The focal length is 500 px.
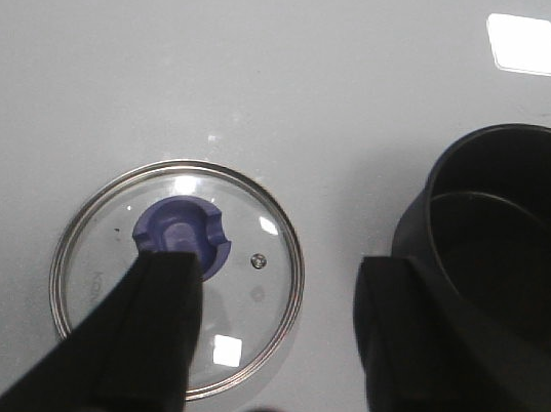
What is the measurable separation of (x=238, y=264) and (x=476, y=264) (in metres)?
0.18

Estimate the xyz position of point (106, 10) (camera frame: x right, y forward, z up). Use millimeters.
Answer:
(-155, 458, 179)

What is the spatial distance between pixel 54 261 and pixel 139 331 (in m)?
0.29

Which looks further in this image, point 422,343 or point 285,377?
point 285,377

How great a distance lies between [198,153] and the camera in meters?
0.41

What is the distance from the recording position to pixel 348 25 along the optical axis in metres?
0.49

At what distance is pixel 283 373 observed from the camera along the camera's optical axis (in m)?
0.34

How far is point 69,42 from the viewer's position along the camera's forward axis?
436mm

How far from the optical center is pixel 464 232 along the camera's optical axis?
40.2 centimetres

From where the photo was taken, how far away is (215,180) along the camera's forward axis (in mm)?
397

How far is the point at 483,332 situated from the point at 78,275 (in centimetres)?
31.5

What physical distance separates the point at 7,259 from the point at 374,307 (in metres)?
0.32

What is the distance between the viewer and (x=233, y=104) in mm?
431

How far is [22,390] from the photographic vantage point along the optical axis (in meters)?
0.07

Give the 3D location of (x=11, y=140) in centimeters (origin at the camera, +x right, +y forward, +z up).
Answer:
(-20.0, 38.6, 5.0)

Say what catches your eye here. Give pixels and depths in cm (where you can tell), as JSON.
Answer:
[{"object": "pot", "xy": [509, 256], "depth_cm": 39.7}, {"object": "glass lid", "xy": [259, 291]}]

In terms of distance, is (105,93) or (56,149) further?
(105,93)

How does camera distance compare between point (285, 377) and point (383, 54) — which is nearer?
point (285, 377)
